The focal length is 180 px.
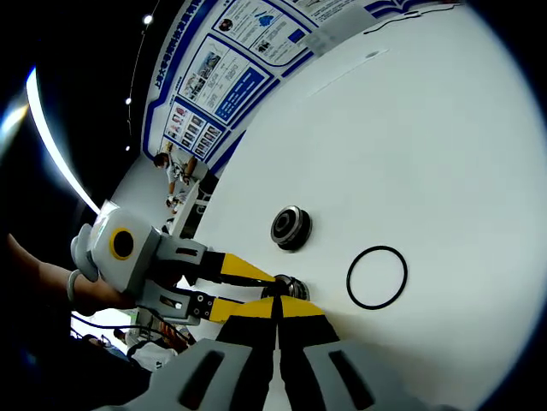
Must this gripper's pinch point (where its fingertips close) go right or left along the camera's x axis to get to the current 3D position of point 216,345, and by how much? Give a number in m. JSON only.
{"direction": "left", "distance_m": 0.026}

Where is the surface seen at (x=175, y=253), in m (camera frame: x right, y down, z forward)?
(-0.100, 0.041, 0.155)

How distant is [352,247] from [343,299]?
0.040 metres

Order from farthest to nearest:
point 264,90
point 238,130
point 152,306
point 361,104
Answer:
point 238,130
point 264,90
point 361,104
point 152,306

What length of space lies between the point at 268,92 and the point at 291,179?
7.543 feet

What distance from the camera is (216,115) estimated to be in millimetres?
2408

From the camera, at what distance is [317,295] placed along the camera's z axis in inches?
5.03

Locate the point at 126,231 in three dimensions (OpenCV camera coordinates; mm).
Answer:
(-132, 18, 117)

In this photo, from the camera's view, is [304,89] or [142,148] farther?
[142,148]

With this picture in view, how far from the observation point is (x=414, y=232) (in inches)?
3.64

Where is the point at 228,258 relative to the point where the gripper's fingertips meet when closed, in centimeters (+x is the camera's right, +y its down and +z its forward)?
(-4.5, -2.2, 2.2)

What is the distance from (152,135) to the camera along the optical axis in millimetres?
2927

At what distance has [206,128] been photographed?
265.4cm

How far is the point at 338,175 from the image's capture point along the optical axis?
0.178 metres

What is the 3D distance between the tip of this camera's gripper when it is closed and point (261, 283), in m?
0.021

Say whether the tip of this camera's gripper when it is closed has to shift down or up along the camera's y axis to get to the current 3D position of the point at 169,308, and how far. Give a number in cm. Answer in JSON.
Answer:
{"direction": "down", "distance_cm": 2.2}

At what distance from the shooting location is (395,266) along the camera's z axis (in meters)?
0.093

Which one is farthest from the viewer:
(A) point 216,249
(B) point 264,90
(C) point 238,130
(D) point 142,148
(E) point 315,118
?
(D) point 142,148

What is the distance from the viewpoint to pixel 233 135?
8.982 ft

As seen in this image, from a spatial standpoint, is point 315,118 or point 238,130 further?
point 238,130

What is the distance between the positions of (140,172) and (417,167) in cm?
483.3

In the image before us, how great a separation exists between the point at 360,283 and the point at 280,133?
0.383m

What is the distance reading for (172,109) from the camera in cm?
233.9

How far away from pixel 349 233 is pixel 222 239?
27.2cm

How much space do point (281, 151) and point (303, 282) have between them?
25.7cm

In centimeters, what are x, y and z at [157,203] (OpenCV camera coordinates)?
(-277.9, -18.9, 356.5)

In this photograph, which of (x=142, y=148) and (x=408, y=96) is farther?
(x=142, y=148)
